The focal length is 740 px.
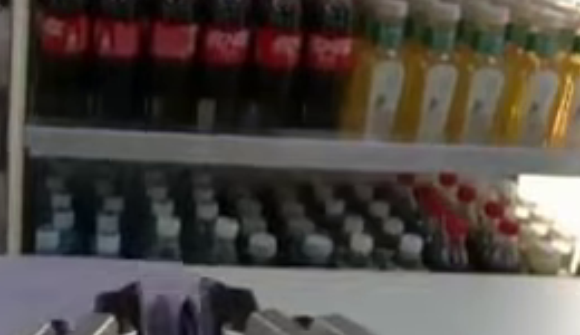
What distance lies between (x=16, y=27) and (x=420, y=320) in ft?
2.006

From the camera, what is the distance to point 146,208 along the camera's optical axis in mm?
1067

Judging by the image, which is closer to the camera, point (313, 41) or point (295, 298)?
point (295, 298)

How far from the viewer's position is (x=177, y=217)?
3.556 feet

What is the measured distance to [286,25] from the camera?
975 millimetres

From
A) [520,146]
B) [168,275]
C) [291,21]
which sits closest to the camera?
[168,275]

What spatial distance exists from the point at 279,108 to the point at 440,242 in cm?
30.9

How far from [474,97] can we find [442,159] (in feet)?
0.316

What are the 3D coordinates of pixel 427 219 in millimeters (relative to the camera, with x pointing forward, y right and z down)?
(1159, 197, 77)

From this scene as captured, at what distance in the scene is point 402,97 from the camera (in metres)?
1.055

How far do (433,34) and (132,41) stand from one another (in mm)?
403

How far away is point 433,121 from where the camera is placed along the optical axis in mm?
1064

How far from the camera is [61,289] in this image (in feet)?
1.305

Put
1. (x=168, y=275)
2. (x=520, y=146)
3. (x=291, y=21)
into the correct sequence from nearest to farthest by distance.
(x=168, y=275) → (x=291, y=21) → (x=520, y=146)

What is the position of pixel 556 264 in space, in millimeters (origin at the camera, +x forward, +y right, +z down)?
(1169, 380, 140)

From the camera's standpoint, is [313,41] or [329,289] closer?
[329,289]

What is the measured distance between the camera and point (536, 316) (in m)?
0.470

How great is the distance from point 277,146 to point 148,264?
555 mm

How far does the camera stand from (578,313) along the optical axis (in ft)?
1.572

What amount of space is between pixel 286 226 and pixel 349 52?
0.279m

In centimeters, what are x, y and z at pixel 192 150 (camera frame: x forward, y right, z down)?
(96.2, -12.9, -2.2)

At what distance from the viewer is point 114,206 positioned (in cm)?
109.2
